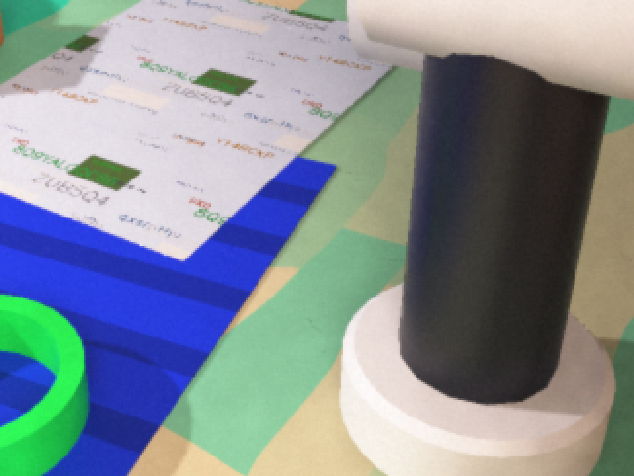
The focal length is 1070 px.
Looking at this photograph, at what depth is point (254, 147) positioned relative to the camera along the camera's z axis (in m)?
0.621

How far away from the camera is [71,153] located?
0.609m

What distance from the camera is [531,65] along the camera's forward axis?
1.077ft

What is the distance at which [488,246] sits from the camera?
37.2cm

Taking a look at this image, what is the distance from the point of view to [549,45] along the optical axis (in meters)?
0.315

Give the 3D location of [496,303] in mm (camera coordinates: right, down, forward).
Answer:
(61, 22, 384)

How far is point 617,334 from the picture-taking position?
0.503 meters

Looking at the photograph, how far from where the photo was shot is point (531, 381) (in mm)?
411

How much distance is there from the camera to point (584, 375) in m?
0.428

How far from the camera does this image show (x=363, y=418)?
16.59 inches

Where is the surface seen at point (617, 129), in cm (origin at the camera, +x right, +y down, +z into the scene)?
(17.4, -6.5, 65.3)
